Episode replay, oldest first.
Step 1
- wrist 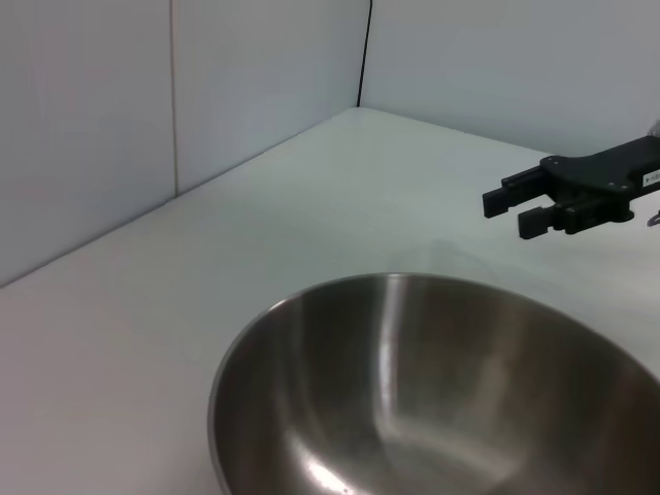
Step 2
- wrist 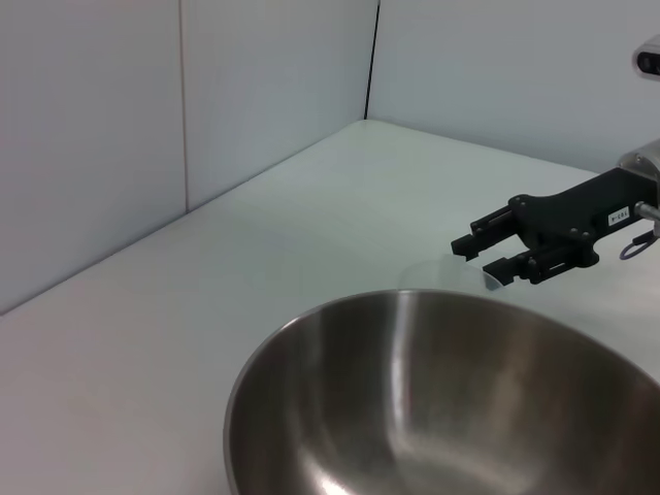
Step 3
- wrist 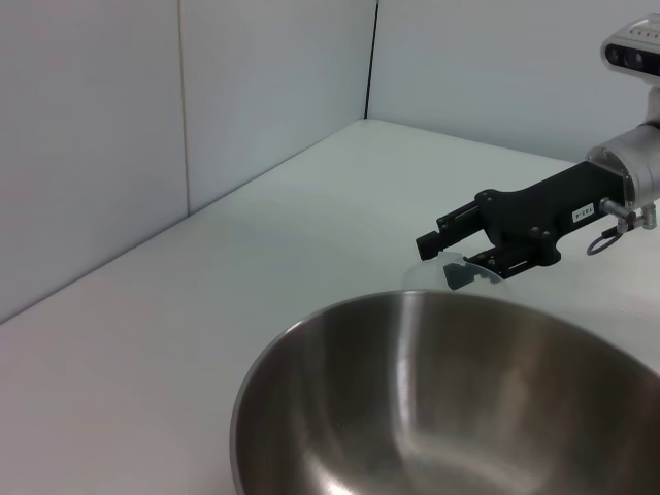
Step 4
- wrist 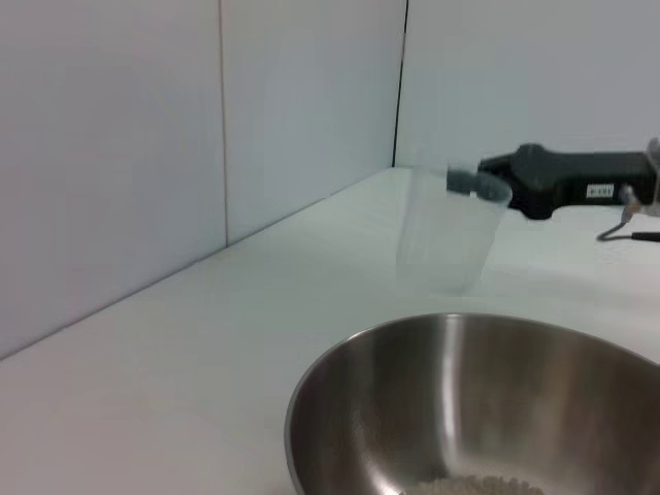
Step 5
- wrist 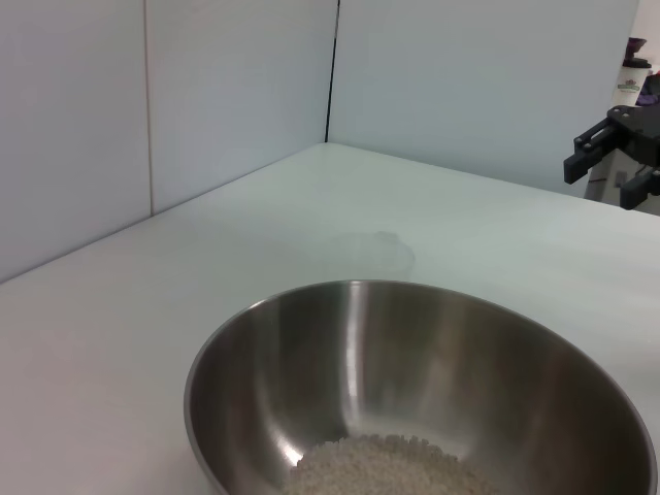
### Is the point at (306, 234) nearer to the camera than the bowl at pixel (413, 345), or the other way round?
the bowl at pixel (413, 345)

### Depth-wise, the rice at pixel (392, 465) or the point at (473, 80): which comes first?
the rice at pixel (392, 465)

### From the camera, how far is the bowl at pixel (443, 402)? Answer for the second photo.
~37.0cm

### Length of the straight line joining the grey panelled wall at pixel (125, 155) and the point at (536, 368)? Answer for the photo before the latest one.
~36.6cm

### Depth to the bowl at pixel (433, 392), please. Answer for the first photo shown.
~36.8cm

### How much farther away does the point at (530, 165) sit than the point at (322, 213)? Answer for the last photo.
~14.9cm

